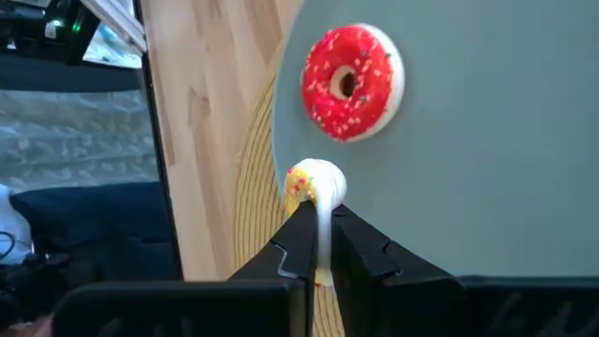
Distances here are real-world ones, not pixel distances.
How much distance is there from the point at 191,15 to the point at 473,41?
0.22 metres

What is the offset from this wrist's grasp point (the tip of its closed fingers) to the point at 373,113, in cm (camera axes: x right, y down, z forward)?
(1.9, -4.0, 1.1)

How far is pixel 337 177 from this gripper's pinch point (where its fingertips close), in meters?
0.02

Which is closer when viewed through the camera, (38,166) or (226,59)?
(226,59)

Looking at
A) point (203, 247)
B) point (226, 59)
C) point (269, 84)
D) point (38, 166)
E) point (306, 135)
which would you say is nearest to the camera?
point (306, 135)

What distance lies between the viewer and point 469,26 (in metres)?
0.11

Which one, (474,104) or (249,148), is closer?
(474,104)

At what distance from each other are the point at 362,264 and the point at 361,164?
0.260ft

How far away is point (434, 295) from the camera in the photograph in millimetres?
41

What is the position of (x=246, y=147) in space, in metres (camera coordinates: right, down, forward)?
(-0.035, -0.014, 0.209)

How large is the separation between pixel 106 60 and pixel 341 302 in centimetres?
185.9

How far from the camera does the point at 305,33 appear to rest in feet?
0.47

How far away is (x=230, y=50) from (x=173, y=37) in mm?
94

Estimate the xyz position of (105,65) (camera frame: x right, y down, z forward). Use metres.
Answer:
(-0.998, -0.524, 1.561)

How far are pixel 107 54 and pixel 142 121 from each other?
0.42m

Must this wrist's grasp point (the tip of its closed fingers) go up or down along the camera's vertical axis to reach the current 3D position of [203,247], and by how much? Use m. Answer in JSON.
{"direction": "down", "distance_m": 0.050}

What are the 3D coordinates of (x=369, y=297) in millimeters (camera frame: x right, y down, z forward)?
(15, 28, 65)

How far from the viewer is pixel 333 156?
0.493 ft

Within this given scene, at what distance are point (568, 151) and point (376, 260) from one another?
77 mm

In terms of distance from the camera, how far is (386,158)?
0.439 ft

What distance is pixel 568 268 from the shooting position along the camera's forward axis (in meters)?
0.10

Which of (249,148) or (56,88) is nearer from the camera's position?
(249,148)

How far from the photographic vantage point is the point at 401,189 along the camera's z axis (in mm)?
130

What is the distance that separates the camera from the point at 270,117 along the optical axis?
0.19 m

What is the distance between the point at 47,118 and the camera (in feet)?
5.10

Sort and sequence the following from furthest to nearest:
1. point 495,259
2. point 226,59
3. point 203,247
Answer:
point 203,247 > point 226,59 > point 495,259

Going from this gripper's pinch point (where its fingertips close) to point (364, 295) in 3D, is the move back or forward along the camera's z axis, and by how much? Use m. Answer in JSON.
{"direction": "back", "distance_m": 0.041}
